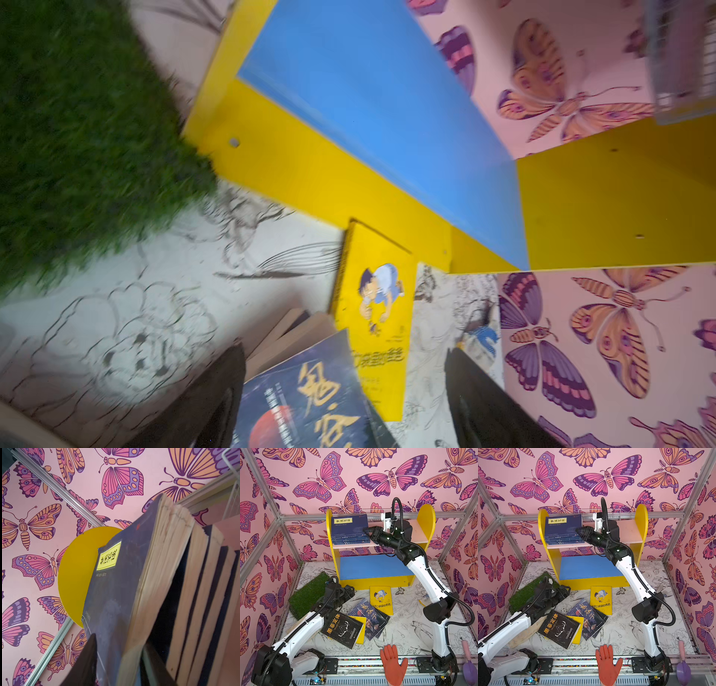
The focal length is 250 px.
the portrait book seen at (x=310, y=406) depth along approach from the gripper tips	64 mm
claw alignment to the portrait book seen at (x=310, y=406)	27 mm left, 146 mm down
